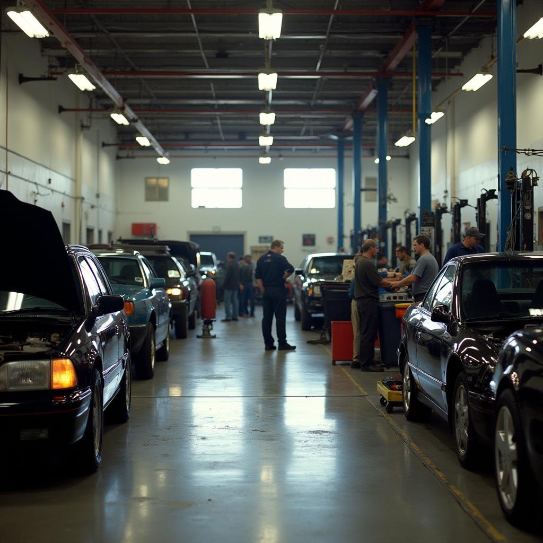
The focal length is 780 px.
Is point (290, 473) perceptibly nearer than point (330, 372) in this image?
Yes

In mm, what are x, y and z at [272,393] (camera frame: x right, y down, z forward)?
(9, 1407, 8977)

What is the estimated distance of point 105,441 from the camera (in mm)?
6395

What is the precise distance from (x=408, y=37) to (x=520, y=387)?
1465cm

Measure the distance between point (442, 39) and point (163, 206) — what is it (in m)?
17.5

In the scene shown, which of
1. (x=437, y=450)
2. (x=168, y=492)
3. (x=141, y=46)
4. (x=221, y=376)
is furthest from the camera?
(x=141, y=46)

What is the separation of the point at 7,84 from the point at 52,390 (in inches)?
576

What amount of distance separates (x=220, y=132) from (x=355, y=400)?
24.3 meters

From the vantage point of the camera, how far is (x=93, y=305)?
5.82m

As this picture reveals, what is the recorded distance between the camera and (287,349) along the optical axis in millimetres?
13719

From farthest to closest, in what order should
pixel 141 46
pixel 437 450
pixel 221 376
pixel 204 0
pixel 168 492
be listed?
pixel 141 46, pixel 204 0, pixel 221 376, pixel 437 450, pixel 168 492

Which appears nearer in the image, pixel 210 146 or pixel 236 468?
pixel 236 468

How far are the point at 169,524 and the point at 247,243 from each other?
3018cm

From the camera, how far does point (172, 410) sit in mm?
7848

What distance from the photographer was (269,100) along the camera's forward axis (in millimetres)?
22406

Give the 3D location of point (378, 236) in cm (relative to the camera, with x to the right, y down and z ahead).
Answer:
(305, -99, 2212)

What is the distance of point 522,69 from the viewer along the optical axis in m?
16.4

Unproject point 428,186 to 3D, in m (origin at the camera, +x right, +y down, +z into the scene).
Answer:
(3.43, -1.85, 17.05)

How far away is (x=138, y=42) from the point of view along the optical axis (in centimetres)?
1952

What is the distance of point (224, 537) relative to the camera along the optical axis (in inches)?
157

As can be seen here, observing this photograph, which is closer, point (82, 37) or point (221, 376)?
point (221, 376)

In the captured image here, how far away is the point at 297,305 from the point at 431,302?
43.8ft

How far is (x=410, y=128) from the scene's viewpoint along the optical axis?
31375mm
